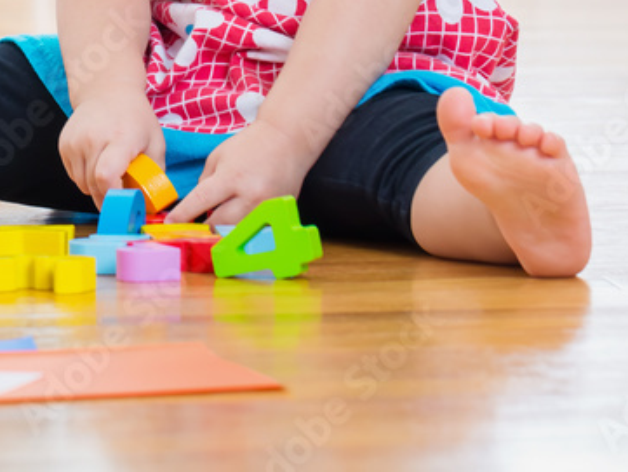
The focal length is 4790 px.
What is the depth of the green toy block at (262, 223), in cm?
360.7
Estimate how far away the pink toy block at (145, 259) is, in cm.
358.5
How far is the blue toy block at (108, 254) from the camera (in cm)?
367.5
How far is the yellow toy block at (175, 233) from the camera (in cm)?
368.9
